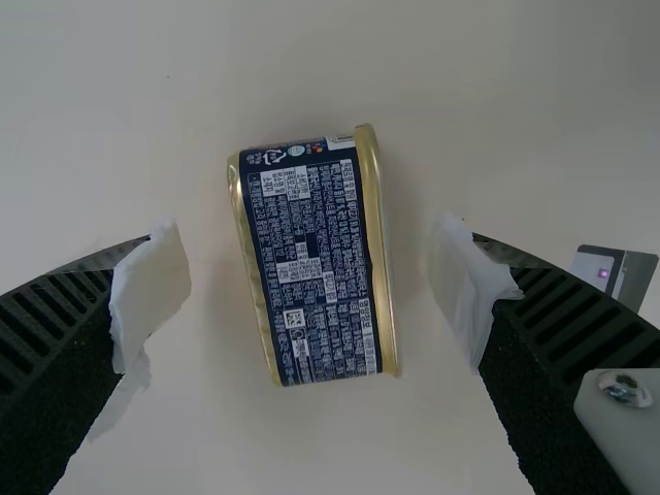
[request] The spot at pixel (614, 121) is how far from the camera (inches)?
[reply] Around 7.6 inches.
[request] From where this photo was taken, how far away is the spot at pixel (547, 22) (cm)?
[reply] 17.7 centimetres from the camera.
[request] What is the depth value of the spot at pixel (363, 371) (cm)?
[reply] About 15.3 centimetres from the camera.
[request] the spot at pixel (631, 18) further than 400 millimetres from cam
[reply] No.
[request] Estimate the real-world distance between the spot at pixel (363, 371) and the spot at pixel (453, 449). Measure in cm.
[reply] The distance is about 12.4 centimetres.
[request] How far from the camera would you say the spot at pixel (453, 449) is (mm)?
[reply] That's 236 millimetres.
